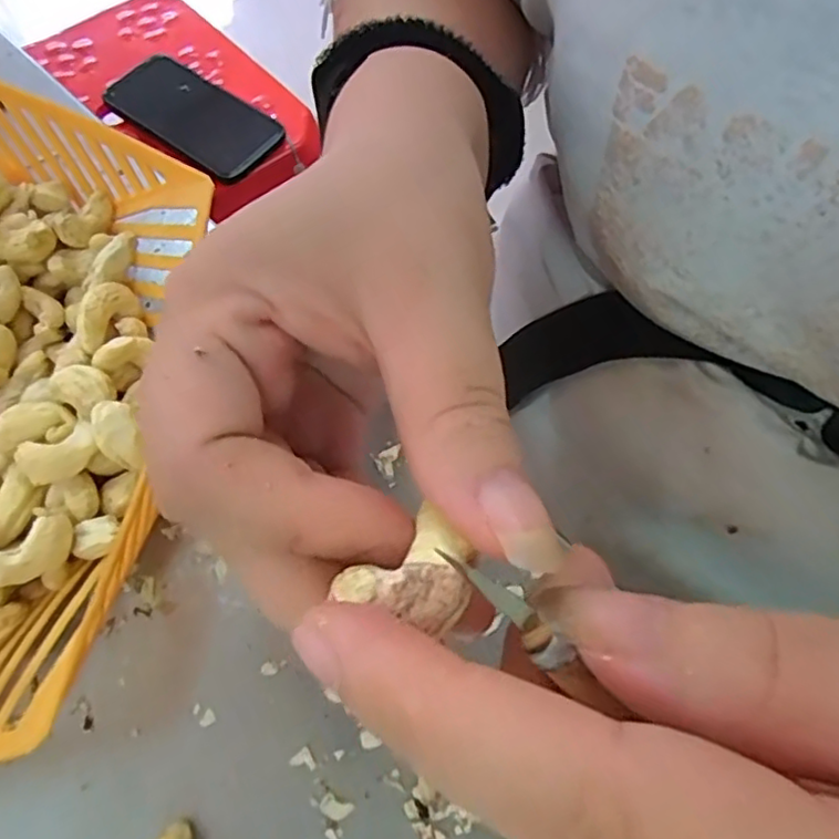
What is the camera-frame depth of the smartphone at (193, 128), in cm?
60.6
